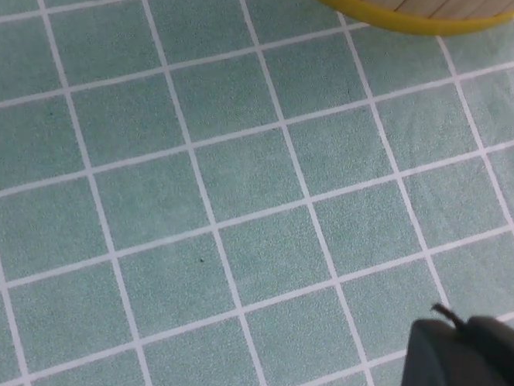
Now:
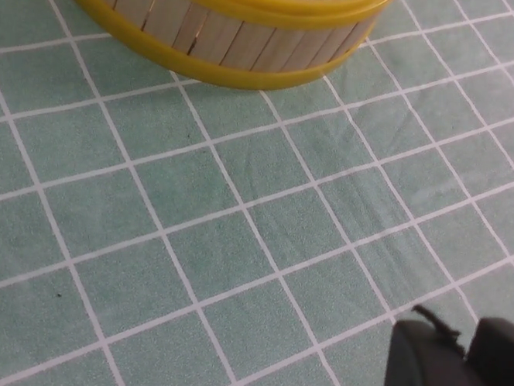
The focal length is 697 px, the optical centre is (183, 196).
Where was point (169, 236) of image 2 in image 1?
[316, 204]
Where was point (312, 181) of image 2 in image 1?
[480, 149]
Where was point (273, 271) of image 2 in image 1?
[421, 249]
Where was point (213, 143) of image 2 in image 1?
[374, 101]
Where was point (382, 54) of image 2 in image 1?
out of view
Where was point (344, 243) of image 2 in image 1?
[506, 223]
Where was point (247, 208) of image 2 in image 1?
[402, 177]
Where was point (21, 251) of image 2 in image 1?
[169, 213]
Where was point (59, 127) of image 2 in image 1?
[214, 79]
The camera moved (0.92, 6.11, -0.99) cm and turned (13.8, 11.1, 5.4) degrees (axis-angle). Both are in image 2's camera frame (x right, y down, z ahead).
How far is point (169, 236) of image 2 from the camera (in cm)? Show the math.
Same point in image 1: (316, 204)
Lens distortion: small
Corrected for the turn = (316, 204) rotated by (-13.8, -11.1, -5.4) degrees = (189, 368)
Disparity in y = 368 - 236 = 132 px
Pixels from centre = 368 - 196 = 172 px
Depth = (focal length · move down - pixels from centre · move ahead) / disparity = (697 · 6.11 - 172 · (-0.99)) / 132 = (4258.67 - (-170.28)) / 132 = 4428.95 / 132 = 33.6 cm
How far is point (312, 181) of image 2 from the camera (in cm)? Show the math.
Same point in image 1: (480, 149)
Lens distortion: small
Corrected for the turn = (480, 149) rotated by (-13.8, -11.1, -5.4) degrees = (335, 296)
Disparity in y = 296 - 181 = 115 px
Pixels from centre = 296 - 196 = 100 px
Depth = (focal length · move down - pixels from centre · move ahead) / disparity = (697 · 6.11 - 100 · (-0.99)) / 115 = (4258.67 - (-99)) / 115 = 4357.67 / 115 = 37.9 cm
